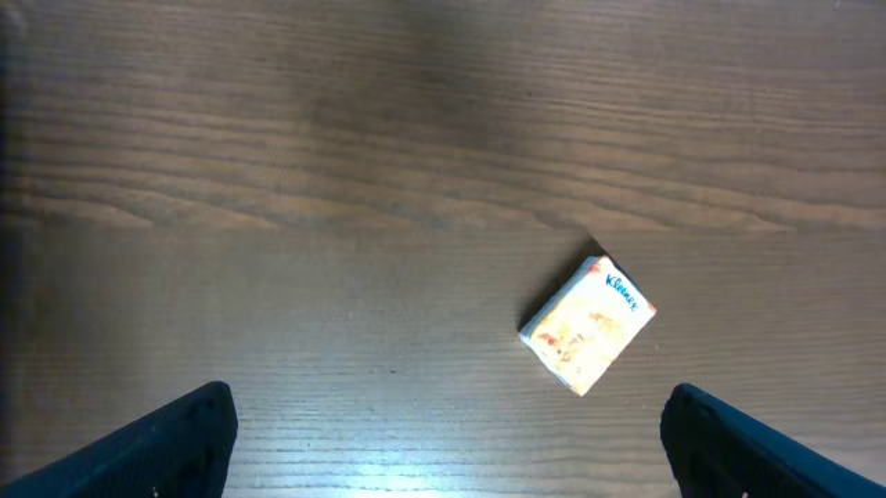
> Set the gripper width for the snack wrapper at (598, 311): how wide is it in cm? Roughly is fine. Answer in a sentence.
From the image, the width of the snack wrapper at (598, 311) is estimated at 8 cm.
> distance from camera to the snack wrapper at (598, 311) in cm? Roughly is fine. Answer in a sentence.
From the viewpoint of this photo, the snack wrapper at (598, 311) is 28 cm away.
